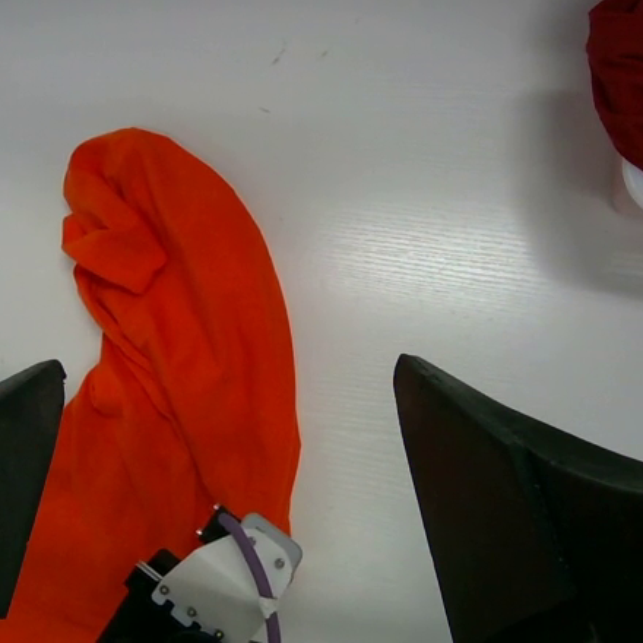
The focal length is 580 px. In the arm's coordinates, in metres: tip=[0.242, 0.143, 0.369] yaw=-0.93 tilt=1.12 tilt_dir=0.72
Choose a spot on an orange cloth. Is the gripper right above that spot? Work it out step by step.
Orange cloth: at (179, 427)
Where the gripper would land: (315, 417)
Offset right in the picture ≈ -0.108 m
Offset up in the picture ≈ -0.007 m
Picture right, in the arm's axes = (cos(yaw), sin(yaw)) = (cos(-0.93), sin(-0.93)) = (0.598, -0.802)
Picture up, in the arm's axes = (-sin(yaw), cos(yaw)) = (0.802, 0.598)
Move = offset right × picture right + offset up × picture up = -0.108 × (0.598, -0.802) + (-0.007) × (0.802, 0.598) = (-0.070, 0.082) m
New position = tip + move = (0.242, 0.143) + (-0.070, 0.082) = (0.172, 0.225) m
Distance to move = √((-0.070)² + 0.082²) = 0.108 m
Lined up (within 0.02 m)? 0.108 ≥ 0.02, so no
